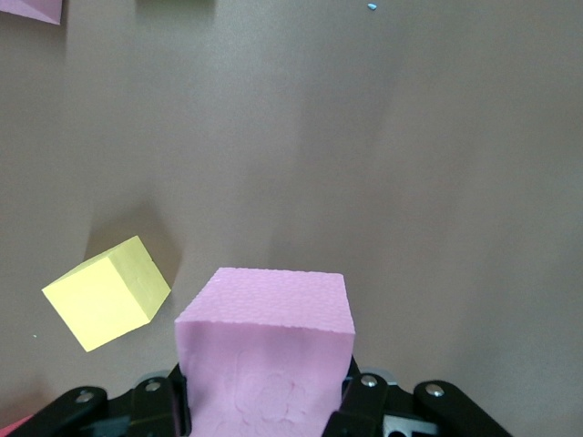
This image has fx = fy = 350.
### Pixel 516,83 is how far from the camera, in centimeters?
Pixel 516,83 is at a depth of 30.6 cm.

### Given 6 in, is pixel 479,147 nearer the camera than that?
Nope

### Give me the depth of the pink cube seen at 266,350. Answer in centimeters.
In camera coordinates, the pink cube seen at 266,350 has a depth of 11.5 cm.

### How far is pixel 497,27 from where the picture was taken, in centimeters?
Looking through the camera, pixel 497,27 is about 29.5 cm away.

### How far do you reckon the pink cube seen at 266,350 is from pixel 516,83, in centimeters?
Straight-line distance, the pink cube seen at 266,350 to pixel 516,83: 32.3 cm.

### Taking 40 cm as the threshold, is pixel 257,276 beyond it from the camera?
Nope

